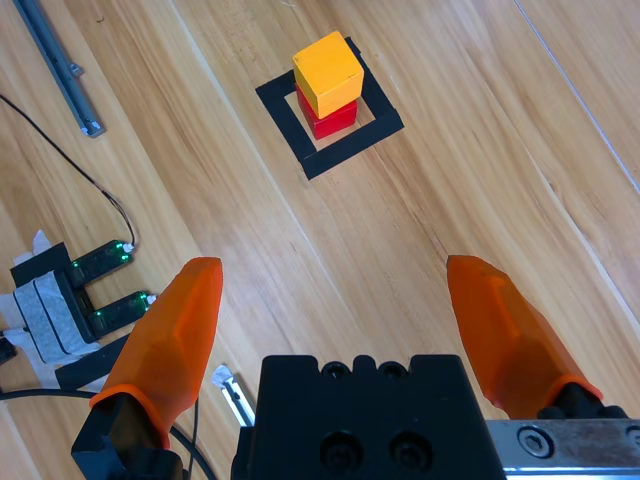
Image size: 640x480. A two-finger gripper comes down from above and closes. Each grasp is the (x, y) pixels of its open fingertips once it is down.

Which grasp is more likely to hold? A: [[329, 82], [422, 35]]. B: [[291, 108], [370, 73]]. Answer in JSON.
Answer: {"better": "B", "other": "finger_hits_object"}

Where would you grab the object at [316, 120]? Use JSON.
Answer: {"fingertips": [[278, 91], [377, 88]]}

